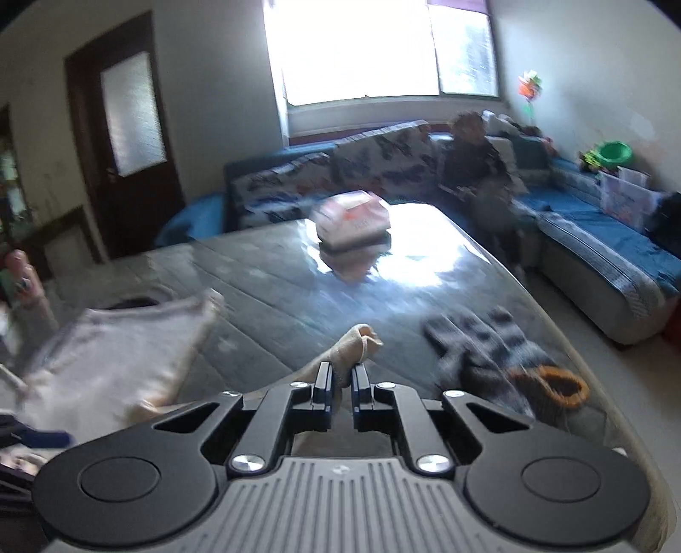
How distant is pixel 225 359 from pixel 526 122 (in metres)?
2.932

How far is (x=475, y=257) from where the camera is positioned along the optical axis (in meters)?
0.420

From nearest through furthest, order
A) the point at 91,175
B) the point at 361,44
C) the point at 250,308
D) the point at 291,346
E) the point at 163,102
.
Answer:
the point at 291,346 < the point at 250,308 < the point at 163,102 < the point at 91,175 < the point at 361,44

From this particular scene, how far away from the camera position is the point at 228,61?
5.071 ft

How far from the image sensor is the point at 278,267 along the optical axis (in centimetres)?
47.1

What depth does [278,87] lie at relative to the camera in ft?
5.838

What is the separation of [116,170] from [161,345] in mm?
2552

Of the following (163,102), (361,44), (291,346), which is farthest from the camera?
(361,44)

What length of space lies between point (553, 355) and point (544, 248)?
1467 mm

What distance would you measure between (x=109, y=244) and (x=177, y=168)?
92.7 cm

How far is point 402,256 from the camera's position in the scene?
0.448 meters

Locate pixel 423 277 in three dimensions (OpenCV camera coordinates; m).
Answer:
(0.105, -0.021, 0.391)

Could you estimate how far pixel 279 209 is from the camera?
5.353 feet

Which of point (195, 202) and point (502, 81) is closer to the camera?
point (195, 202)

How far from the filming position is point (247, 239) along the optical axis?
1.984 ft

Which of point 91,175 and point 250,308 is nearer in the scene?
point 250,308

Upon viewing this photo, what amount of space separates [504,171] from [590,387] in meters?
1.615

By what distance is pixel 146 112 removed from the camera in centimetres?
184.0

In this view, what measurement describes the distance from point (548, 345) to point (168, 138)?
2325mm

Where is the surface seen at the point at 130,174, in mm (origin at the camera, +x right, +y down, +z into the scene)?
(-1666, -953, 1971)

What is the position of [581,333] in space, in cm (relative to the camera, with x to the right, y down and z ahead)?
(104.7, 17.1, 107.2)

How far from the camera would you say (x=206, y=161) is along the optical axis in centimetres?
184.4

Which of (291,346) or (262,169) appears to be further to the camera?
(262,169)
